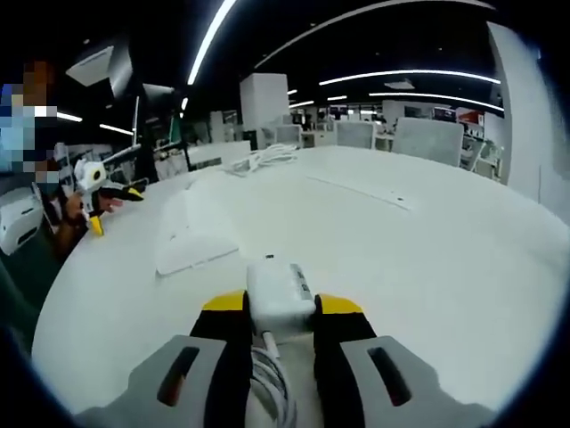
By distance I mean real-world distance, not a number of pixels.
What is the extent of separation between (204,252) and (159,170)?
201.4 centimetres

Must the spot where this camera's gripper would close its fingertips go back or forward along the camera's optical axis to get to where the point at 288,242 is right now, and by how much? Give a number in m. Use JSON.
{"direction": "forward", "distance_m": 0.074}

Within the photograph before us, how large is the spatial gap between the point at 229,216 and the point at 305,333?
223mm

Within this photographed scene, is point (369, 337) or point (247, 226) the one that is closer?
point (369, 337)

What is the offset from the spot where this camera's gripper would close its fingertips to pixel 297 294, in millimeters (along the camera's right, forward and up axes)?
(-3, -30, 10)

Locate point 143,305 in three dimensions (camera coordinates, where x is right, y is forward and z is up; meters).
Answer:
(-0.129, 0.122, -0.086)

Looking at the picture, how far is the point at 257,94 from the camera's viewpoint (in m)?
3.911

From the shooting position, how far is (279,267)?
4.64 inches

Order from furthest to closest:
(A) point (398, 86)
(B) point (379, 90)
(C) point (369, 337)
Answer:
(B) point (379, 90) → (A) point (398, 86) → (C) point (369, 337)

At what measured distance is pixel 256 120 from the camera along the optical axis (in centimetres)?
411.2

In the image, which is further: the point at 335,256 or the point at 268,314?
the point at 335,256

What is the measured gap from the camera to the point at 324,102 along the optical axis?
4.726 m

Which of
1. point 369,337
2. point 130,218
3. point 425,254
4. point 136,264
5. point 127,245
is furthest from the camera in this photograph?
point 130,218

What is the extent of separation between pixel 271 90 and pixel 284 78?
21.96 inches

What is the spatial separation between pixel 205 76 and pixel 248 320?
17.228 ft

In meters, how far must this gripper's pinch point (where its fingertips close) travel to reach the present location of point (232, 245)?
0.095

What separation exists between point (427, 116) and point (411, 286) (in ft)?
17.277

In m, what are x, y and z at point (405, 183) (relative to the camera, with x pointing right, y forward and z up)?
(0.267, 0.348, 0.064)

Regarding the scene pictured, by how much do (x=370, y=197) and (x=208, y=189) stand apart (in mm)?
359

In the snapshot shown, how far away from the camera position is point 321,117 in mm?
4670

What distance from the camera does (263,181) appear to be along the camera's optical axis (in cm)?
43.6

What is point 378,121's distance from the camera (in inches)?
163.65

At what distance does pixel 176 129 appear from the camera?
1.382 meters

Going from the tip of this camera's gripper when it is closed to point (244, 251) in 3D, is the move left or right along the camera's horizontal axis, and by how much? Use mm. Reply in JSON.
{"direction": "left", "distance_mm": 53}

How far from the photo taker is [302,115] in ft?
15.058

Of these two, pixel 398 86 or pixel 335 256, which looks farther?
pixel 398 86

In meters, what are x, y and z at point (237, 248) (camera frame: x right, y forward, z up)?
(-0.050, 0.198, -0.039)
